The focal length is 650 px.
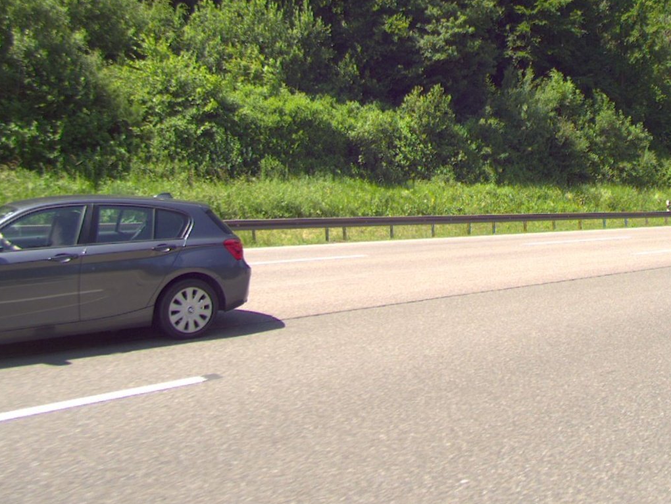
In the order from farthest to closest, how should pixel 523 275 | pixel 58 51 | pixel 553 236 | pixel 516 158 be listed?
pixel 516 158
pixel 58 51
pixel 553 236
pixel 523 275

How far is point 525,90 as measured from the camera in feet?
117

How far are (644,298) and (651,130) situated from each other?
47.6 metres

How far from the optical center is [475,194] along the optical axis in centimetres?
3068

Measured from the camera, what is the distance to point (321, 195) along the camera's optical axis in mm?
25433

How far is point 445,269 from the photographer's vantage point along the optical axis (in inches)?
499

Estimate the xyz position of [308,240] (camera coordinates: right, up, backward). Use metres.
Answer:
(-0.84, 0.38, -21.44)

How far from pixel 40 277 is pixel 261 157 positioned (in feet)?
67.1

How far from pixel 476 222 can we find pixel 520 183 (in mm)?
6651

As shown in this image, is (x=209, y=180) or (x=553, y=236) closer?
(x=553, y=236)

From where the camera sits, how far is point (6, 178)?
766 inches

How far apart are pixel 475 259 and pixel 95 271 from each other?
982 cm

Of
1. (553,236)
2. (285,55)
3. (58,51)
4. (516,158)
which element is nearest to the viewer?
(553,236)

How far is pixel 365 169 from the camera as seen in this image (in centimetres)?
2840

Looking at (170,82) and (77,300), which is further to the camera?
(170,82)

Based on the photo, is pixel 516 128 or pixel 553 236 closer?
pixel 553 236

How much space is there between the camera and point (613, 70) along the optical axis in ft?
155

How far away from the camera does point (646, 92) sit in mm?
52440

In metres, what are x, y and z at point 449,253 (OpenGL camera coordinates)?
(2.82, -0.05, -15.90)

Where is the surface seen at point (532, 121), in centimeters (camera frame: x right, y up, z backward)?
(1143, 720, -3644)

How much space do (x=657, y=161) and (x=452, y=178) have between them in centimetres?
1810

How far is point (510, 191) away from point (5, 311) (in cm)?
2863

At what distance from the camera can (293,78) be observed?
31158 millimetres
